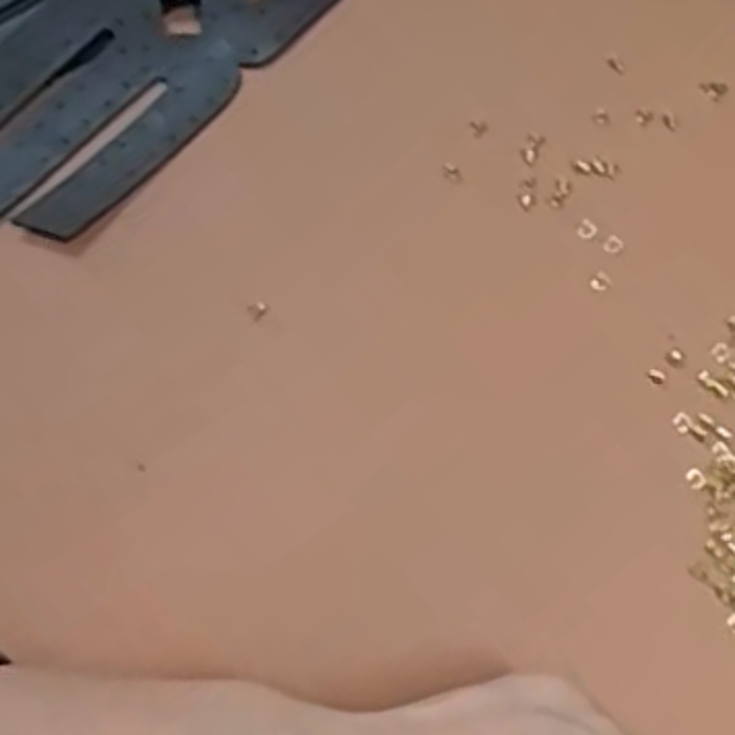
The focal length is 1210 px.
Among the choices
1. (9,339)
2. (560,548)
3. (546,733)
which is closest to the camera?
(546,733)

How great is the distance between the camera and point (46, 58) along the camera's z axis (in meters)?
0.387

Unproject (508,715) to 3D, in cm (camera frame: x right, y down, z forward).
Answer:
(3.2, 7.7, 27.3)

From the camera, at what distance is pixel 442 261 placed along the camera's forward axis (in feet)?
1.177

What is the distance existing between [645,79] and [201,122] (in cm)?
14.1

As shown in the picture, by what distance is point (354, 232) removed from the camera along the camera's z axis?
364mm

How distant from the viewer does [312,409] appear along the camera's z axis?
349 millimetres

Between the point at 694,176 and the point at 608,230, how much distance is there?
0.109 feet

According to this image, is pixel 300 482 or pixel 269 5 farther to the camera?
pixel 269 5

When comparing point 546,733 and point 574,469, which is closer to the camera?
point 546,733

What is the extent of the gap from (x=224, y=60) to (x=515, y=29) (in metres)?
0.094

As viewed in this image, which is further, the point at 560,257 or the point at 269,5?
the point at 269,5

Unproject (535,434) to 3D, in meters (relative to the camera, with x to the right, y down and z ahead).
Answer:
(0.047, 0.019, 0.339)

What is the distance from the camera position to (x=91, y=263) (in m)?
0.374

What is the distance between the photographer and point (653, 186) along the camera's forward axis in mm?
362

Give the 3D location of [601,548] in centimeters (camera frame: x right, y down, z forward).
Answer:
(6.3, 4.9, 32.8)

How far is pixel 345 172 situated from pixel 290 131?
2.3 cm

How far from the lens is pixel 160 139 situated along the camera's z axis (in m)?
0.380

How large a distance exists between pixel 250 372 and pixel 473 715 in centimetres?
12.4

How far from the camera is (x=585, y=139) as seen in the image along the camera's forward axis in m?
0.369

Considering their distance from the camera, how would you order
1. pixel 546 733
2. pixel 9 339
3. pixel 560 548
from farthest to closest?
pixel 9 339 > pixel 560 548 > pixel 546 733

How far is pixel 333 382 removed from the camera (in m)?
0.352

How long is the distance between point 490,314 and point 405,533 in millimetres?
68
